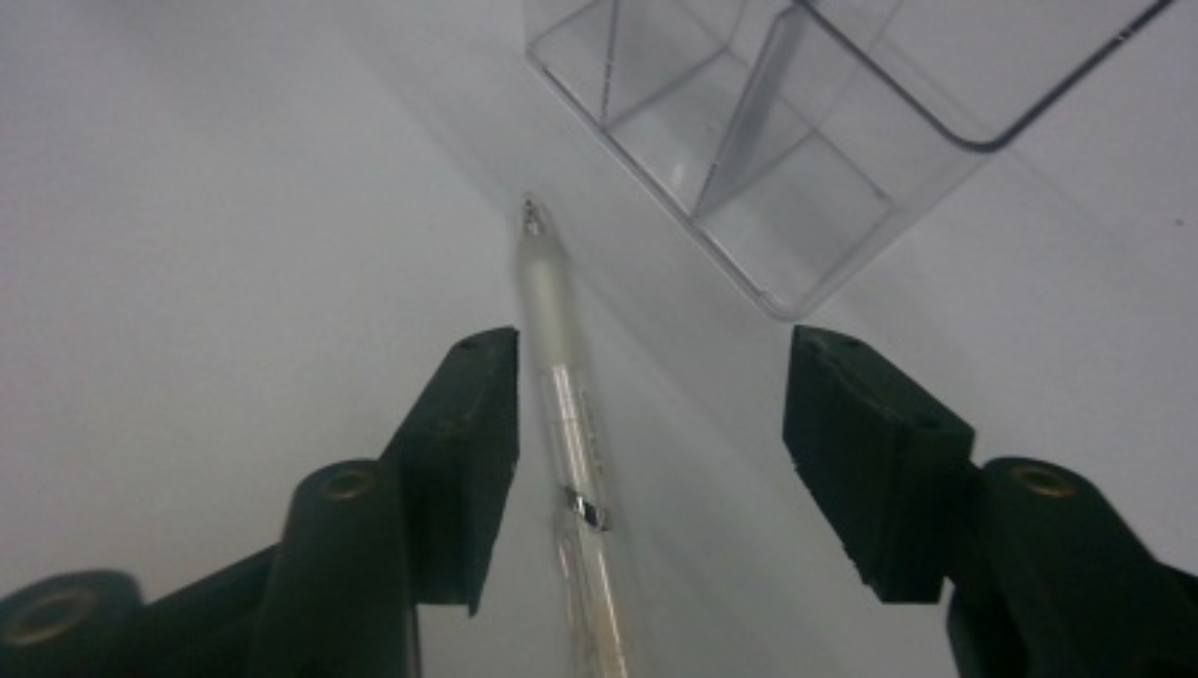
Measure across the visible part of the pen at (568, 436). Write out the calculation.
Actual span ~ 1.2 cm
Endpoints: (551, 439), (595, 433)
Span in pixels = sqrt((595 - 551)**2 + (439 - 433)**2) = 44 px
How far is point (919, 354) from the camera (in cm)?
17.6
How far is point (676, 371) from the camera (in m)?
0.17
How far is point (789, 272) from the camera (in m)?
0.18
